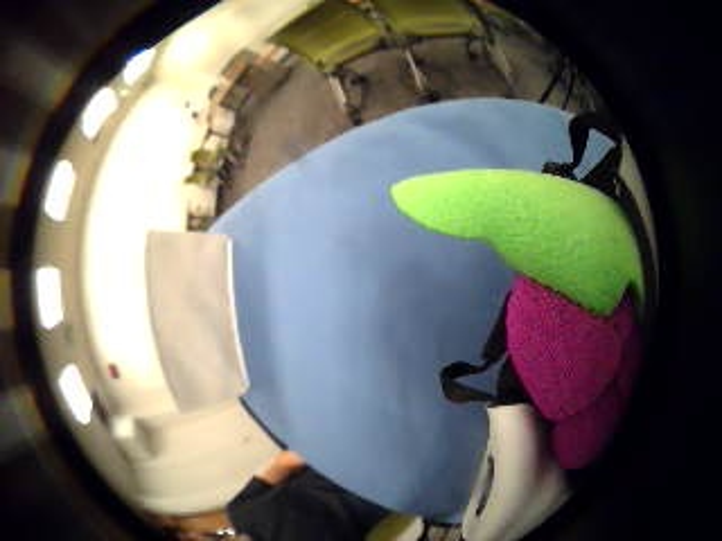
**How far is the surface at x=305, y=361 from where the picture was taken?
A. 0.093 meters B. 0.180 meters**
B. 0.180 meters

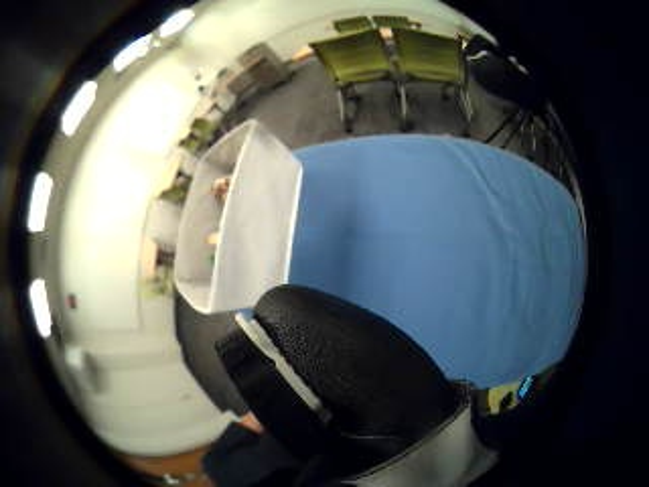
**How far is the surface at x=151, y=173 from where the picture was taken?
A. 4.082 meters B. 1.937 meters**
B. 1.937 meters

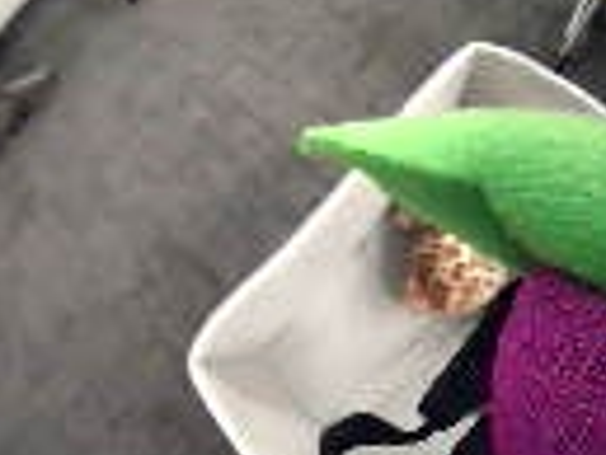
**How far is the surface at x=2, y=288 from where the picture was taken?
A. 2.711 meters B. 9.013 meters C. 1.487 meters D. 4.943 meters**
C. 1.487 meters

